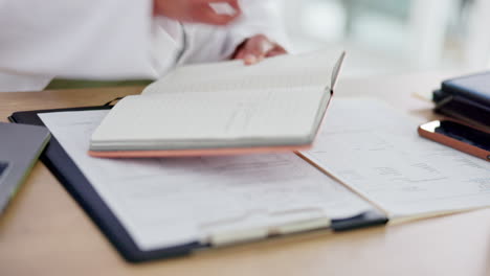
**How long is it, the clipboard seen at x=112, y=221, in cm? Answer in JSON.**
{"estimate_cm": 33.2}

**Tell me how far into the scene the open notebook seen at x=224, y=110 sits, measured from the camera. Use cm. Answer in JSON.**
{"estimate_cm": 78.6}

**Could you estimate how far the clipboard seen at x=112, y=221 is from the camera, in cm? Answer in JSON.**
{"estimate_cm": 66.0}

